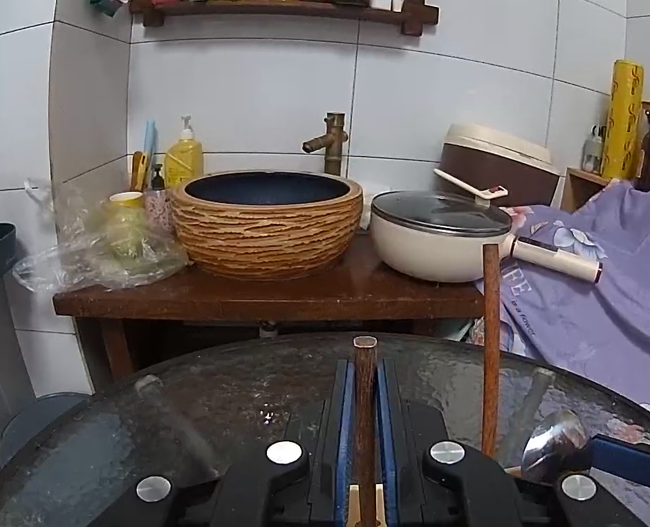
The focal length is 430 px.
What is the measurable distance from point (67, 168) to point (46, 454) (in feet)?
1.859

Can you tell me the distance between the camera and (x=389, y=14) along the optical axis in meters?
0.887

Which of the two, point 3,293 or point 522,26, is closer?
point 3,293

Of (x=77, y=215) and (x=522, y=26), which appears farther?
(x=522, y=26)

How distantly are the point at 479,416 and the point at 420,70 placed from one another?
907mm

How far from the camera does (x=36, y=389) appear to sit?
79.8 cm

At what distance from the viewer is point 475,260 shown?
729 mm

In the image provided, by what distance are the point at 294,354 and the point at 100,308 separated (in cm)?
38.0

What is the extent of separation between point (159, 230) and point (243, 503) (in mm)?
808

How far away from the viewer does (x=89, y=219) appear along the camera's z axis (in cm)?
70.3

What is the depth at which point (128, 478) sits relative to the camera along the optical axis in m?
0.335

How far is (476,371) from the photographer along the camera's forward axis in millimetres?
530

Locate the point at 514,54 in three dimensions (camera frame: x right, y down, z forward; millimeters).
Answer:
(530, -605, 1020)

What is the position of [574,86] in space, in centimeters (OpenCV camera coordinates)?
(75.7, -55.4, 106.4)

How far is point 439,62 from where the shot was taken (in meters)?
1.019

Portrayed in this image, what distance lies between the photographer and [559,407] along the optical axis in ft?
1.467

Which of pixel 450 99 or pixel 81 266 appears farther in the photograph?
pixel 450 99

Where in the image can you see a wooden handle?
(367, 419)
